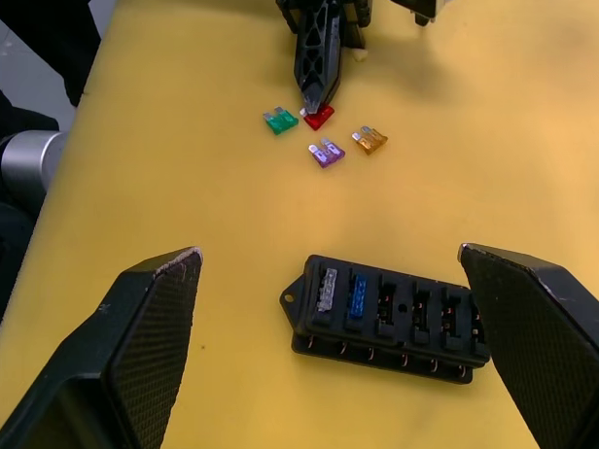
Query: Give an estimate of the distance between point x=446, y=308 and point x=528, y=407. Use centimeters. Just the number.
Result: 11.8
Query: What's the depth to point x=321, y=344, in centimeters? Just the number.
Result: 18.6
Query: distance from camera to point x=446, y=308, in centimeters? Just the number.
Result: 18.9
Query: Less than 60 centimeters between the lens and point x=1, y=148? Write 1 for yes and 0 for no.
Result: 1
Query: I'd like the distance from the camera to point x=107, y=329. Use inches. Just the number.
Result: 2.4
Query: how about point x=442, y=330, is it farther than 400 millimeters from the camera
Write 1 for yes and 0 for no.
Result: 0
